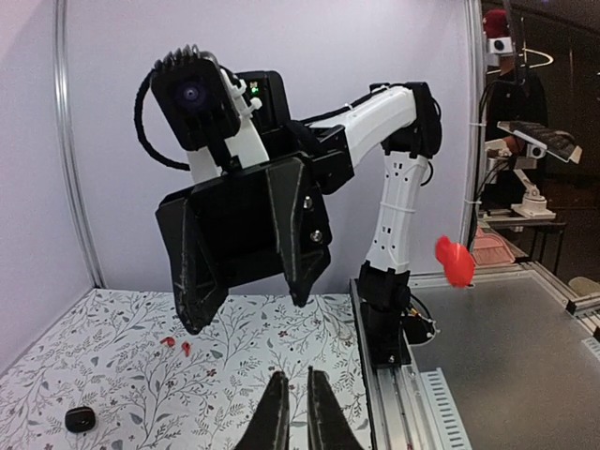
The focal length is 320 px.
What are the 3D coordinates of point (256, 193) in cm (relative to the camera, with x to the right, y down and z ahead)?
(-2.3, -1.5, 17.9)

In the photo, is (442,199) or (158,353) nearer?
(158,353)

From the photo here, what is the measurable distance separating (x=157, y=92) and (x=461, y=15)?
73.1 centimetres

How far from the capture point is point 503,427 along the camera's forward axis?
0.324 metres

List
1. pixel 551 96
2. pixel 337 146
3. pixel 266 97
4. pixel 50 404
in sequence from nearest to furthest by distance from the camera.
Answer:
pixel 266 97
pixel 337 146
pixel 50 404
pixel 551 96

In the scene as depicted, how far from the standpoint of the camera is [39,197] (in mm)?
613

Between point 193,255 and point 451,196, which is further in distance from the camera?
point 451,196

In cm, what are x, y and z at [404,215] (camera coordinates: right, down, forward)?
(16.6, -0.9, 47.8)

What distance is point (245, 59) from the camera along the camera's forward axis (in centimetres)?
62.8

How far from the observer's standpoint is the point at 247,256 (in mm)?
194

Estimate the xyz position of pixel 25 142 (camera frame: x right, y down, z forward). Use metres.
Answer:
(-0.644, -0.187, 0.553)

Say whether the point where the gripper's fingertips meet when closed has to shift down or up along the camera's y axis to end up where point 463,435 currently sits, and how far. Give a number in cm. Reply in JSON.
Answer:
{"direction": "down", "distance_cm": 24.3}

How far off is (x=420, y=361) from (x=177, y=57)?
1.806 ft

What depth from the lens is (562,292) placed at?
0.593 metres

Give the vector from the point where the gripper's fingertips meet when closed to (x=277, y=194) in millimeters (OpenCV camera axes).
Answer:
(-10, -65, 64)

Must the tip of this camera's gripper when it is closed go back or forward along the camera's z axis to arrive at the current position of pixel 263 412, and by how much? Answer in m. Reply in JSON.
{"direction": "back", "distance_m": 0.025}

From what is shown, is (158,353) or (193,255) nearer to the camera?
(193,255)

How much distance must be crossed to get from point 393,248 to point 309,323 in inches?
9.67

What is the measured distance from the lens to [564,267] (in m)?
2.099

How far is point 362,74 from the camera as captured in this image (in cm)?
62.5

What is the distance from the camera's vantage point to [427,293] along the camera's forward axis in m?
0.692

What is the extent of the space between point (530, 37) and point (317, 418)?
4.711 m

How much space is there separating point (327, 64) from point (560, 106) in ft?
14.533

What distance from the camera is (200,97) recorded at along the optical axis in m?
0.148

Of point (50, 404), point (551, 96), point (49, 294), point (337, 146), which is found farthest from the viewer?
point (551, 96)

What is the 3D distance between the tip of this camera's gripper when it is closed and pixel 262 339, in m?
0.521

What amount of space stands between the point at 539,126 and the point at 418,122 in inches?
18.09
